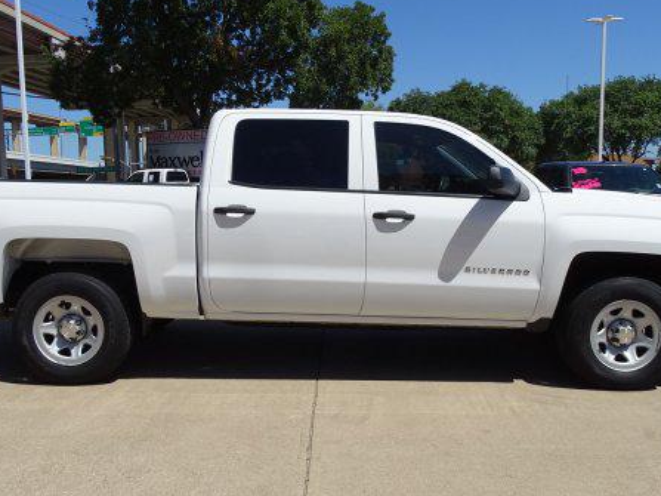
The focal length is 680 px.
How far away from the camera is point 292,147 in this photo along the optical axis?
514 cm

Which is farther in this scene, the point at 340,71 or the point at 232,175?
the point at 340,71

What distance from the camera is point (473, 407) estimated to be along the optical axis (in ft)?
15.8

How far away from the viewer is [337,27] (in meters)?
24.3

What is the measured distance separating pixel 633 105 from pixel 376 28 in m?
24.8

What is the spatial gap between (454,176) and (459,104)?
51900 millimetres

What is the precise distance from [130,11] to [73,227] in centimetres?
1783

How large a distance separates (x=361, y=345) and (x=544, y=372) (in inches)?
66.2

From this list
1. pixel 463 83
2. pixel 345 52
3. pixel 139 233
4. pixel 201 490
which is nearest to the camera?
pixel 201 490

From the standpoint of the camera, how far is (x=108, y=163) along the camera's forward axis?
61.0 meters

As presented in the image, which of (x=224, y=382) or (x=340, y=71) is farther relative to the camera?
(x=340, y=71)

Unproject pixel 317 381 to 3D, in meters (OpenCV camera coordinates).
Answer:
(-0.11, 1.05, 5.36)

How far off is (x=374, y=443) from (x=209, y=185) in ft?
7.20

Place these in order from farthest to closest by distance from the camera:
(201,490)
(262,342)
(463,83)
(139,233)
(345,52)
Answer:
(463,83) → (345,52) → (262,342) → (139,233) → (201,490)

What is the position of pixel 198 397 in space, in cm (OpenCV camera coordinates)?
(-97, 109, 497)

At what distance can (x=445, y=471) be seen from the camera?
380 cm

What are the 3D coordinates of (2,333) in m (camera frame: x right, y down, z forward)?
(-3.38, 0.88, 6.97)

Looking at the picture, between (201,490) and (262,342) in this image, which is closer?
(201,490)

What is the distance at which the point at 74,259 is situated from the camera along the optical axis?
5218mm

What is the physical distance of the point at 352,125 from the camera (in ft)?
16.9

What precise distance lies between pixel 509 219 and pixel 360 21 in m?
22.2

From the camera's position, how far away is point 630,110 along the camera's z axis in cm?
4384

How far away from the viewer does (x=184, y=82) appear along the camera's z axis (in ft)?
74.3
